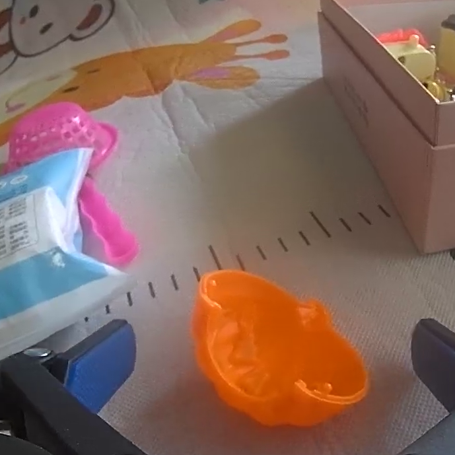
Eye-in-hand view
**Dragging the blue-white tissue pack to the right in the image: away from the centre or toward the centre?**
Toward the centre

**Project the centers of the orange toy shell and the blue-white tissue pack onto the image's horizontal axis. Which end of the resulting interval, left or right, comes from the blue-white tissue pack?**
Left

